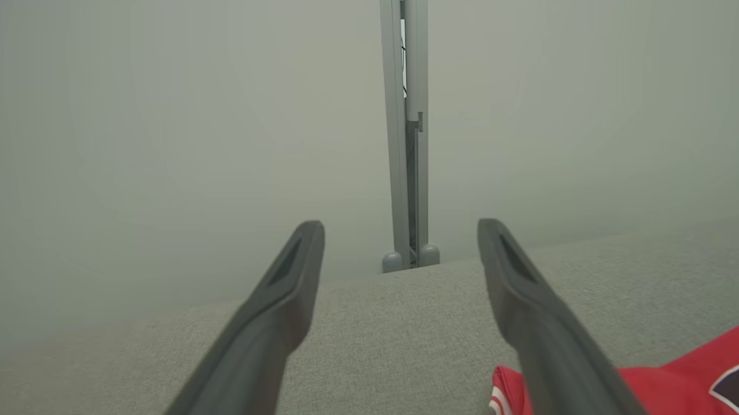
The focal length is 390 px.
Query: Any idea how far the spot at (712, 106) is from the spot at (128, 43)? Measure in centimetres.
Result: 104.8
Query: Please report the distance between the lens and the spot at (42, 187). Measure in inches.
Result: 24.8
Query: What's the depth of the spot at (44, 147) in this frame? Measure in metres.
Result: 0.610
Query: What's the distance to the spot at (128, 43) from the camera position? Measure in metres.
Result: 0.570
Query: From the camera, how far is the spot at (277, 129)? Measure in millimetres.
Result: 636
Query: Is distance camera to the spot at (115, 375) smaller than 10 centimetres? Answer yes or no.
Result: No.
